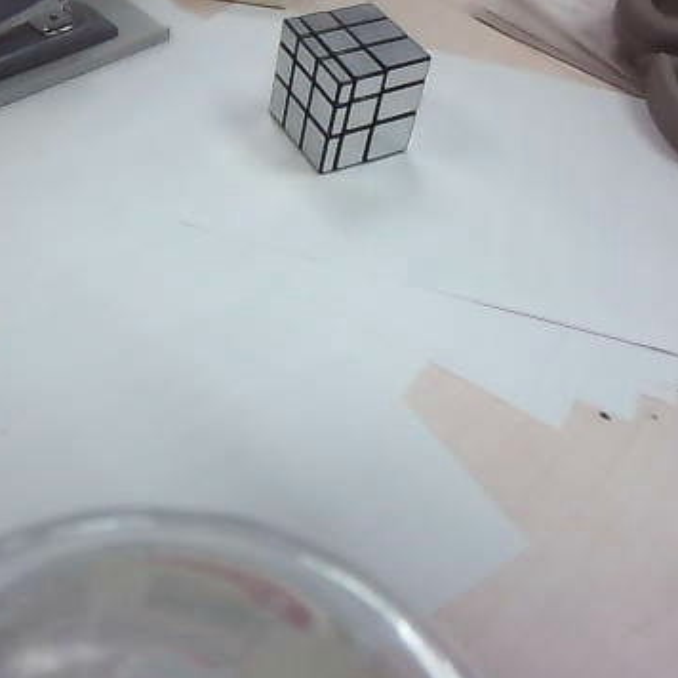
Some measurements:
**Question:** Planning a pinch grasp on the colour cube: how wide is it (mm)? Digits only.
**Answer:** 79

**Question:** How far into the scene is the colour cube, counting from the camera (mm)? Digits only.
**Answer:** 432

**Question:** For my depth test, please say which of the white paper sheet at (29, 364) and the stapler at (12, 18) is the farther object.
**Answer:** stapler

